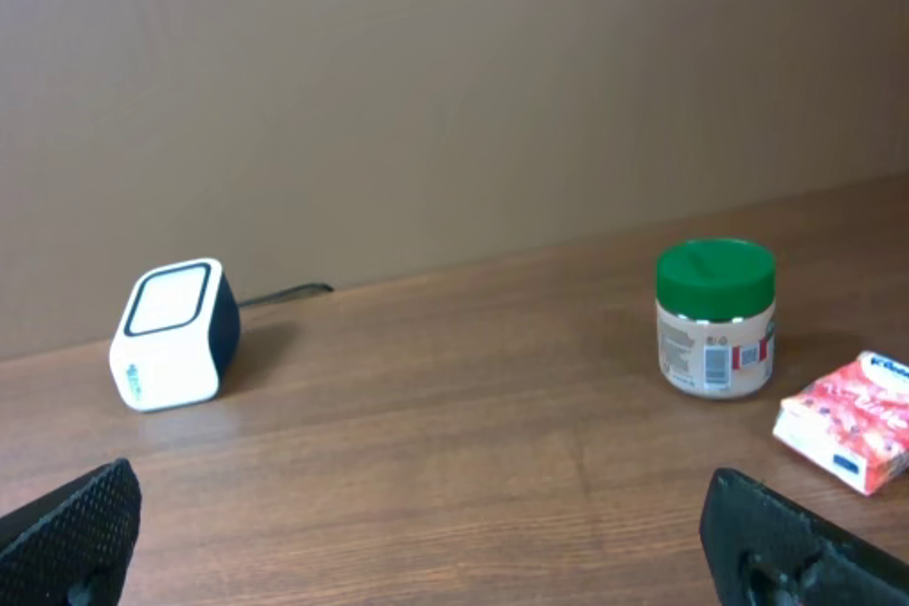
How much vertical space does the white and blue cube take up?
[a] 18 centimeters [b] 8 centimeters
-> b
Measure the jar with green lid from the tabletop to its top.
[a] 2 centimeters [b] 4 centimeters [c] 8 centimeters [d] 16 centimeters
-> c
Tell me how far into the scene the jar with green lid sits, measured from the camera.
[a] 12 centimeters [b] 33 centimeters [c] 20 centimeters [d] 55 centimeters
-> b
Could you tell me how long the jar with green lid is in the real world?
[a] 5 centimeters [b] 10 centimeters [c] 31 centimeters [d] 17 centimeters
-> b
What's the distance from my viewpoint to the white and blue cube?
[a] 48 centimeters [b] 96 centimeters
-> a
